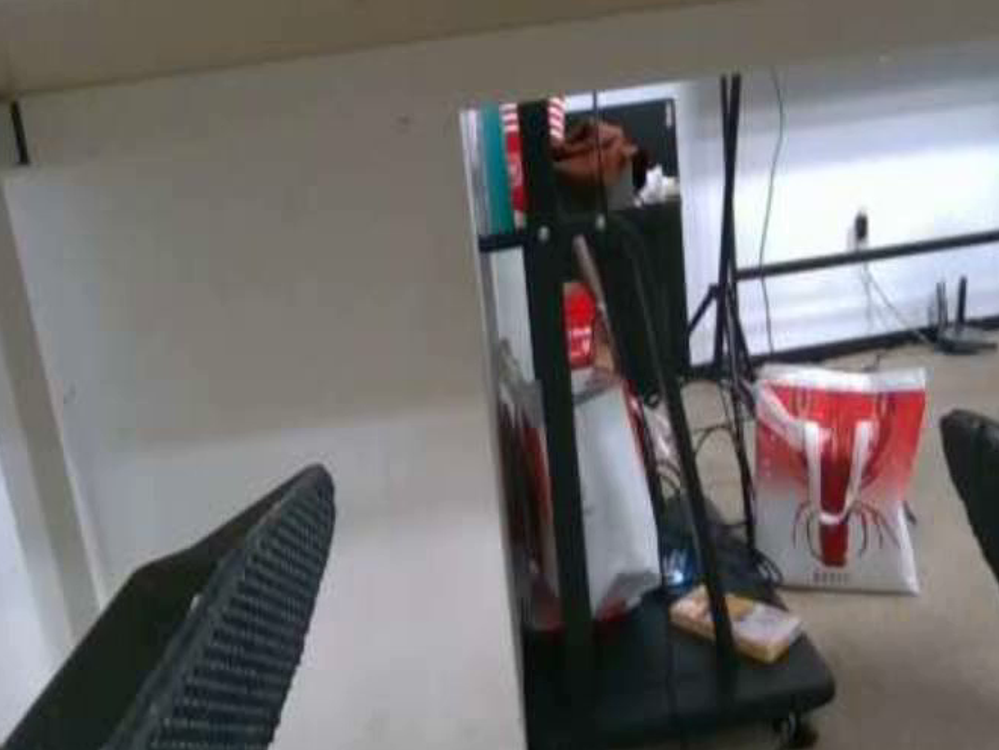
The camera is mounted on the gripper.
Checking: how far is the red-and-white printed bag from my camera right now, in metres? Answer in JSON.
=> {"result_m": 1.35}
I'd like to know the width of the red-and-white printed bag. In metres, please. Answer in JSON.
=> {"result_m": 0.27}
